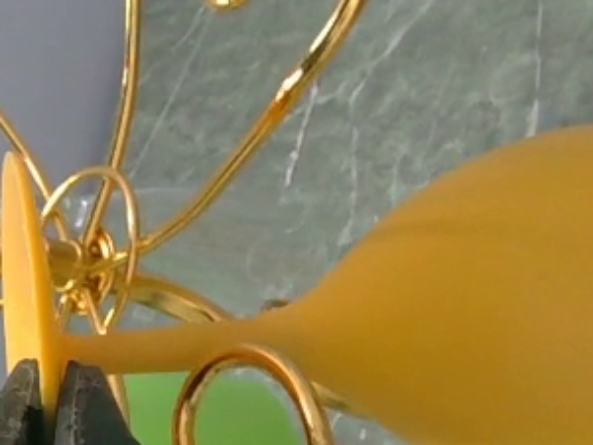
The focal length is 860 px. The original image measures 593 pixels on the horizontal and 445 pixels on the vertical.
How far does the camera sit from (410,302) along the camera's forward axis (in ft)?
0.560

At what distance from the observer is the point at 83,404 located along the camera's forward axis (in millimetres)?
108

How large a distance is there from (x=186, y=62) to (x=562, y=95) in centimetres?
37.7

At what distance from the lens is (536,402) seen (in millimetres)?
167

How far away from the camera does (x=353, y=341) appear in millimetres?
170

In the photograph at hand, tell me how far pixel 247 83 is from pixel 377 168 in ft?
0.576

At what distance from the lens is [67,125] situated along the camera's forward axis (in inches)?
33.70

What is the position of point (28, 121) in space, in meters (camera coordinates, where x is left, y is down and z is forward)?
(0.266, -0.102, 0.825)

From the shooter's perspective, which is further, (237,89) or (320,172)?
(237,89)

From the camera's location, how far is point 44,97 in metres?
0.835

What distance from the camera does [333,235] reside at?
2.001ft

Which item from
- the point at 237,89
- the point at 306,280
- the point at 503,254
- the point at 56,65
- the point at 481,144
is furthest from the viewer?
the point at 56,65

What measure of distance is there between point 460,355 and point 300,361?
0.029 metres

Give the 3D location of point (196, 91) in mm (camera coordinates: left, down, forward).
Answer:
(92, -117, 774)

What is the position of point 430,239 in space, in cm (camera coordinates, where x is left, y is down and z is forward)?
(-2.5, 0.3, 17.6)

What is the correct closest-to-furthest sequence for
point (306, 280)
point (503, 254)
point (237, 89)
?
point (503, 254) → point (306, 280) → point (237, 89)

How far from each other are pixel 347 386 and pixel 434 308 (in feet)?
0.073

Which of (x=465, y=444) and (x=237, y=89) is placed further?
(x=237, y=89)

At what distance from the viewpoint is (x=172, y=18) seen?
32.85 inches

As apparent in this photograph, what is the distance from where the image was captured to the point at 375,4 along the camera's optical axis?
0.648 meters

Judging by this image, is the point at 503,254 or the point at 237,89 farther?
the point at 237,89

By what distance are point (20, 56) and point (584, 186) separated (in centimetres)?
73.2

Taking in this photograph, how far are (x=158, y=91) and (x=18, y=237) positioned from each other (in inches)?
26.75
